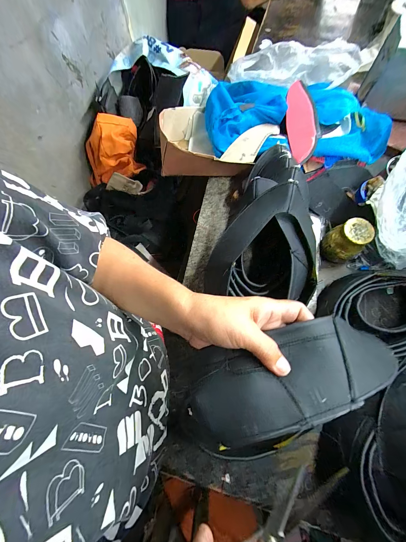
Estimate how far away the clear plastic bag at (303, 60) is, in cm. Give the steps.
Opposite edges: (231, 63), (371, 63)
True size ≈ 30.9 cm
Size in the image = 371 - 231 = 140 px
Focal length ≈ 220 px
Distance from the camera = focal length × true size / size in the image = 220 × 30.9 / 140 = 48.6 cm
